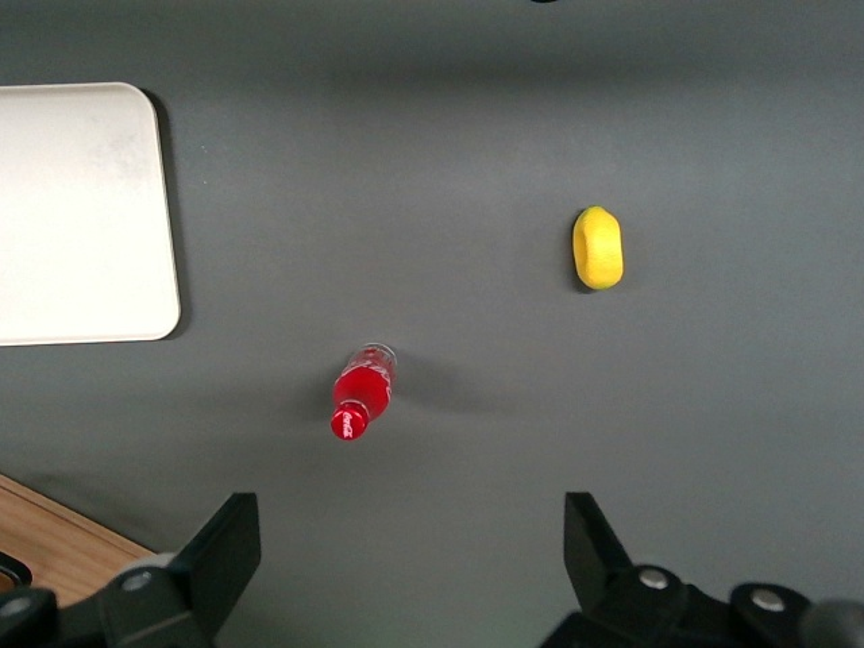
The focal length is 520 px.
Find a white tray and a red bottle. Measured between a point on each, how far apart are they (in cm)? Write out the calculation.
White tray: pixel (88, 276), depth: about 56.8 cm
Red bottle: pixel (361, 390), depth: about 45.2 cm
Offset across the image: about 33.7 cm
Depth offset = 56.8 - 45.2 = 11.6 cm
Distance = sqrt(offset across the image^2 + depth offset^2) = sqrt(33.7^2 + 11.6^2) = 35.6 cm
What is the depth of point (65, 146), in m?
0.544
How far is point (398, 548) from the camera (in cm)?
63.0
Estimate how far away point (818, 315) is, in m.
0.590
